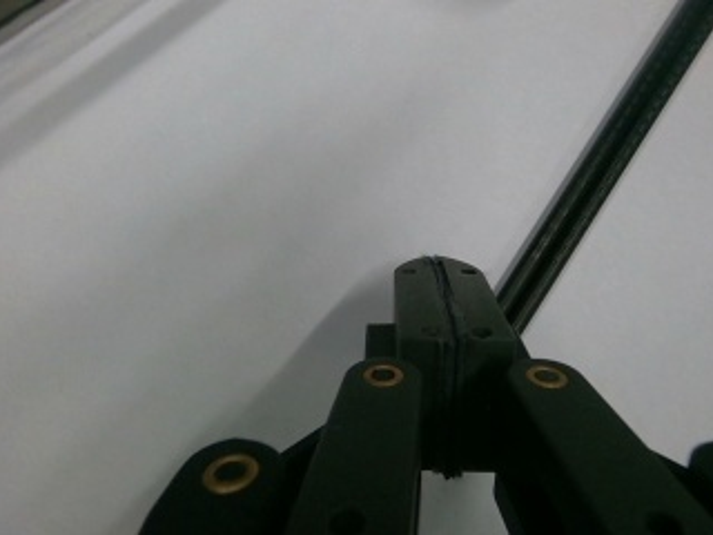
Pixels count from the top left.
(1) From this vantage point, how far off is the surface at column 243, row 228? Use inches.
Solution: 4.9in
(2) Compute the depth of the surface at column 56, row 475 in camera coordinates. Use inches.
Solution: 4.1in
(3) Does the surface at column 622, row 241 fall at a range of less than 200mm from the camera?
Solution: yes
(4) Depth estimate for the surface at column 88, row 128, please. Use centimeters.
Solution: 13.3cm
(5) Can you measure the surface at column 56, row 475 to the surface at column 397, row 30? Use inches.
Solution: 5.6in
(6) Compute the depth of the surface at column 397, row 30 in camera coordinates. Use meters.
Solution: 0.144m
